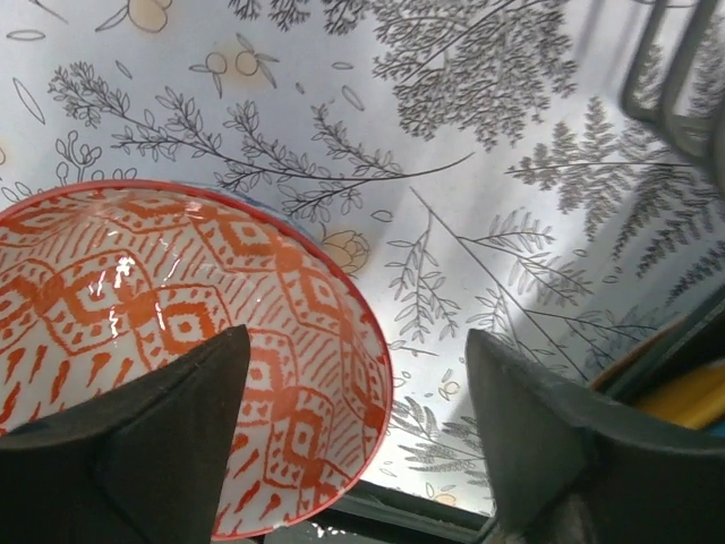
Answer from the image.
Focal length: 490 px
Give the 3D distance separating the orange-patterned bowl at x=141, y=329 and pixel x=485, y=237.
It comes to 12.3 centimetres.
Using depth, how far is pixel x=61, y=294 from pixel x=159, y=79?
~7.2 centimetres
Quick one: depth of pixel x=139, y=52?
The depth is 14.4 centimetres.
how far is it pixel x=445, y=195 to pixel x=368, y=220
Straight line: 2.7 centimetres.
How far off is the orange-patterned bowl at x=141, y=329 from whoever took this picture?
That's 16.7 centimetres.
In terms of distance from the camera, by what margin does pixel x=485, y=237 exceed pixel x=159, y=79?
2.2 centimetres.
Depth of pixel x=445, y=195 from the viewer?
I'd say 16.3 centimetres.
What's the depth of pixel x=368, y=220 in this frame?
Around 16.7 centimetres.
